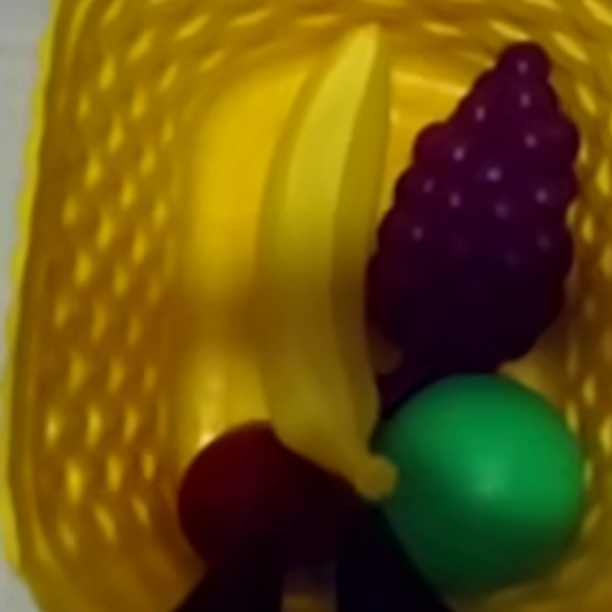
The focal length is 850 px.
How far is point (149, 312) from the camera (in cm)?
26.9
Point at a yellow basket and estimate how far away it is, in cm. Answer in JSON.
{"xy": [55, 260], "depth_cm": 21.4}
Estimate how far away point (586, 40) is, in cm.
25.7
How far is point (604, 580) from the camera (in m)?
0.22
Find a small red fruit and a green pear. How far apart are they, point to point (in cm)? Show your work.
Small red fruit: at (238, 488), depth ≈ 25.9 cm
Green pear: at (480, 478), depth ≈ 23.6 cm
Gap in the image plane ≈ 7.2 cm
Depth gap = 25.9 − 23.6 = 2.3 cm
Straight-line distance = √(gap in the image plane² + depth gap²) = √(7.2² + 2.3²) = 7.6 cm
